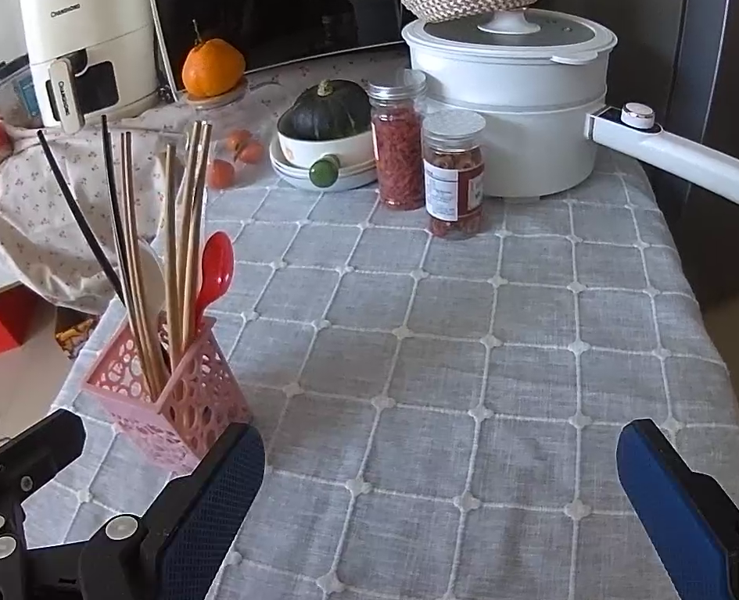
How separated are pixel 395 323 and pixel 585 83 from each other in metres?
0.294

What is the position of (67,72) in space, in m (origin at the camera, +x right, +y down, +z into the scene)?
(-0.444, -0.314, 0.531)

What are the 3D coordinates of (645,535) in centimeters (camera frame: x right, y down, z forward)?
(16.5, 14.9, 23.6)

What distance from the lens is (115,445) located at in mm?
348

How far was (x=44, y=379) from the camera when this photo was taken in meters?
0.847

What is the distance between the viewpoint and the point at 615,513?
0.831 feet

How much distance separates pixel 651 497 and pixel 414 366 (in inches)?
11.29

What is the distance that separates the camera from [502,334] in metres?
0.378

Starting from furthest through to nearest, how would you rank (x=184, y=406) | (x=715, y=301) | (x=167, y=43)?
(x=715, y=301)
(x=167, y=43)
(x=184, y=406)

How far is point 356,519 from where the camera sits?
0.935 feet

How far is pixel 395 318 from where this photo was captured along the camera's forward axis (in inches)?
16.10

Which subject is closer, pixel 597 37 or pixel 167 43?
pixel 597 37

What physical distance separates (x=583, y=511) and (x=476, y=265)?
248 millimetres

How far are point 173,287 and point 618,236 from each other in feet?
1.340

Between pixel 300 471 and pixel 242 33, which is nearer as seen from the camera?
pixel 300 471

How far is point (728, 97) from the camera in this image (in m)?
0.415

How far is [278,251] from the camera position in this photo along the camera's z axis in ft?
1.622

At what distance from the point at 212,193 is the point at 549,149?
16.50 inches

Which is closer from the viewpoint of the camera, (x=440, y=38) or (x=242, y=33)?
(x=440, y=38)

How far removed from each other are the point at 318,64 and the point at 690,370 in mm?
621

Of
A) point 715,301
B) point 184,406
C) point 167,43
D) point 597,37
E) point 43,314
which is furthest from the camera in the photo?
point 43,314

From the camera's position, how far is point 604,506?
0.849 ft

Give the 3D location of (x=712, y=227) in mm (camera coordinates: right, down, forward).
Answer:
(490, -106, 562)
